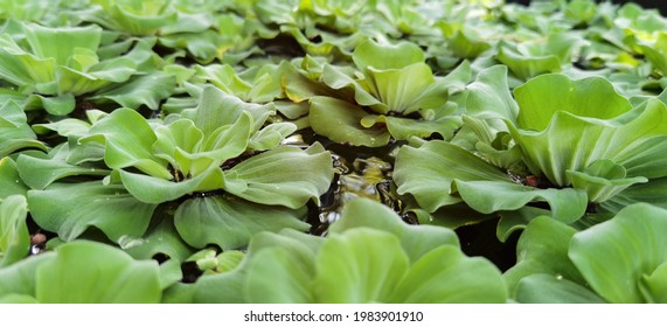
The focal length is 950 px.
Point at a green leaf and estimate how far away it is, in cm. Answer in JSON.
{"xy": [230, 221], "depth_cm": 50.3}
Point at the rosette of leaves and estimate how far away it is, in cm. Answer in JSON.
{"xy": [358, 265], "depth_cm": 39.3}
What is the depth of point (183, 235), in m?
0.49
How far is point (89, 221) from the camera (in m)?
0.49
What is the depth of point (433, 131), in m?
0.63
